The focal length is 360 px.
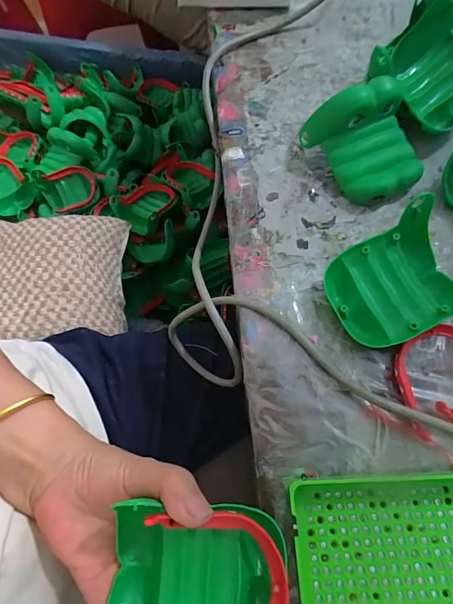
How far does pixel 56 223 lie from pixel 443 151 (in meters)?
0.463

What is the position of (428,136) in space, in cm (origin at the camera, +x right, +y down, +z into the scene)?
(18.2, -14.9, 32.9)

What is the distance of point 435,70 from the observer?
31.0 cm

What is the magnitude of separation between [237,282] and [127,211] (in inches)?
14.99

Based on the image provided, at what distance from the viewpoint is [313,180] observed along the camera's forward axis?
325 millimetres

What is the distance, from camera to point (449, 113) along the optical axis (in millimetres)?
318

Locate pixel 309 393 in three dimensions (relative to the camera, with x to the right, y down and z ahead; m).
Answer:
(0.061, 0.068, 0.269)

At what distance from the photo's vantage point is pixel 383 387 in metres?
0.268

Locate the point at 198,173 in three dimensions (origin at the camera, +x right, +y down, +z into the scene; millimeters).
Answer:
(-48, -219, 620)

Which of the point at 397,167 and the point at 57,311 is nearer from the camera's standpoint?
the point at 397,167

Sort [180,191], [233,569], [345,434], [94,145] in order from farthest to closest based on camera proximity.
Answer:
1. [94,145]
2. [180,191]
3. [345,434]
4. [233,569]

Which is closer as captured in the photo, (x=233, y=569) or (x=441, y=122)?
(x=233, y=569)

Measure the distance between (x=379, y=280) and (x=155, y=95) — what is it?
2.045 feet

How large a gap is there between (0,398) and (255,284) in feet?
0.660

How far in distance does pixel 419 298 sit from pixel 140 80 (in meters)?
0.698

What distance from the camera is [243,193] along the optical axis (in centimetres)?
32.6

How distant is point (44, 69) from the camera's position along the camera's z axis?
2.573 feet

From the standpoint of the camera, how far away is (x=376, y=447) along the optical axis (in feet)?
0.839

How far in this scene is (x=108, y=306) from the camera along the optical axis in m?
0.495

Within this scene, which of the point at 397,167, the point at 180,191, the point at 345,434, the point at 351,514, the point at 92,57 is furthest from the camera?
the point at 92,57

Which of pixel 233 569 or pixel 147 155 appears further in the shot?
pixel 147 155

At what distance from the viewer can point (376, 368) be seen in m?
0.273

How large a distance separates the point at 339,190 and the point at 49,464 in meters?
0.307
